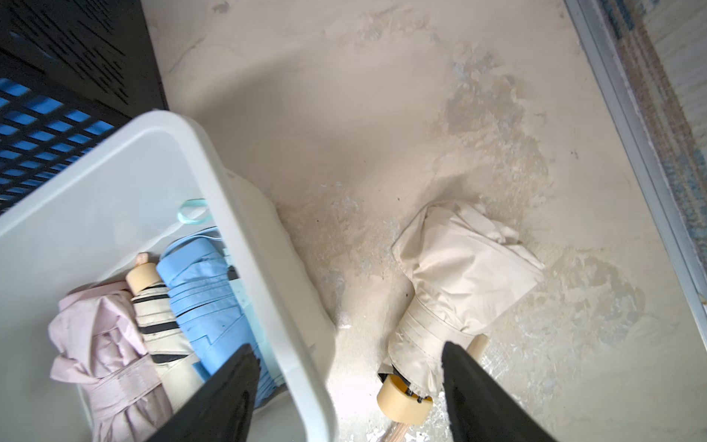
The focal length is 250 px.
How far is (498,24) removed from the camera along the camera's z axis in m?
0.276

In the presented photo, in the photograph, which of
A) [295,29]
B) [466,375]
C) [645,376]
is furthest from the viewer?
[295,29]

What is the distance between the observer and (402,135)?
279 mm

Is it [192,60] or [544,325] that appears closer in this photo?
[544,325]

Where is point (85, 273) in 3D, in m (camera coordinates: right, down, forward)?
(-0.258, 0.047, 0.238)

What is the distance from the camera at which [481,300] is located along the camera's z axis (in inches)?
7.90

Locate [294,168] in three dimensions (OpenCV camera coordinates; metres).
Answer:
(-0.069, -0.058, 0.291)

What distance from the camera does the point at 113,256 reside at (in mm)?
245

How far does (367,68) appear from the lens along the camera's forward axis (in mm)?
291

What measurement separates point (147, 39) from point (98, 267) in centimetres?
28.1

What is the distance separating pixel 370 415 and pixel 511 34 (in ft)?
1.330

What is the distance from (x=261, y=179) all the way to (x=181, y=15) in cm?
25.0

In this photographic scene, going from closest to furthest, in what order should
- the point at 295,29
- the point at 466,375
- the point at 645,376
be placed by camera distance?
the point at 466,375, the point at 645,376, the point at 295,29

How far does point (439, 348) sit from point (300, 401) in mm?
127

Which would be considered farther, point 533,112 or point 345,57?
point 345,57

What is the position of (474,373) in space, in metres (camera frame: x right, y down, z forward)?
(0.037, 0.043, 0.077)

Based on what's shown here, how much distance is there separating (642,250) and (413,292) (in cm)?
21.5

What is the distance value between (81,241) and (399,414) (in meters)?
0.299

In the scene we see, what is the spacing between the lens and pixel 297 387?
12.8 cm

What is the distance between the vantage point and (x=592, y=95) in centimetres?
25.8

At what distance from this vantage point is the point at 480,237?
201 mm

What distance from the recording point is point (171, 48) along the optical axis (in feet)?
1.082

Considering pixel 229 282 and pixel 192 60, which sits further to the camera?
pixel 192 60
